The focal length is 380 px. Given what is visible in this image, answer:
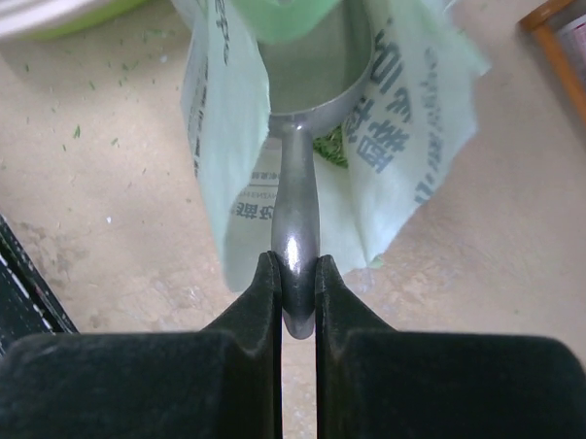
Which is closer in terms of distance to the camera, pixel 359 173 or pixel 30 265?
pixel 359 173

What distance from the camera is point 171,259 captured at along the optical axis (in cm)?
38.2

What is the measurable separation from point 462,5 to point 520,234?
0.213m

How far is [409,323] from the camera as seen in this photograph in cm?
36.5

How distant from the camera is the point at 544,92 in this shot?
330mm

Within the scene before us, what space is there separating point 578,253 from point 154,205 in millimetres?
405

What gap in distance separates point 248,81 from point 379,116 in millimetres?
69

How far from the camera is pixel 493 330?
0.358m

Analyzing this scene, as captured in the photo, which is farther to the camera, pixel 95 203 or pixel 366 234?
pixel 95 203

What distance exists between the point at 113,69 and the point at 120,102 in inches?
1.23

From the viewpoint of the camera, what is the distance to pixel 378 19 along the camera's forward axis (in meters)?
0.162

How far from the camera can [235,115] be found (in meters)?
0.145

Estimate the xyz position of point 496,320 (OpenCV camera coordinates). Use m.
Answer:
(0.194, 0.096, 0.356)

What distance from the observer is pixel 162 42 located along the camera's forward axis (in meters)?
0.359

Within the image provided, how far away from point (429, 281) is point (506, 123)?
16.0 centimetres

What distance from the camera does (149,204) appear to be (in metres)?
0.378

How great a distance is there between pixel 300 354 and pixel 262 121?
301 mm

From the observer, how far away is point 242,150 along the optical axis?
0.468 ft

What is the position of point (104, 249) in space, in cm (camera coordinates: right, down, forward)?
(-19.0, 3.0, 38.8)

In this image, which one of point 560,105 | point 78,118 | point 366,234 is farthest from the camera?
point 78,118

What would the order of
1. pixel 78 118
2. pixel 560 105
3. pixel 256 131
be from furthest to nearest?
pixel 78 118 > pixel 560 105 > pixel 256 131

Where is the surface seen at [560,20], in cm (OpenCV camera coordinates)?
(21.8, -16.2, 30.2)

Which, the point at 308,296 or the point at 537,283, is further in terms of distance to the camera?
the point at 537,283
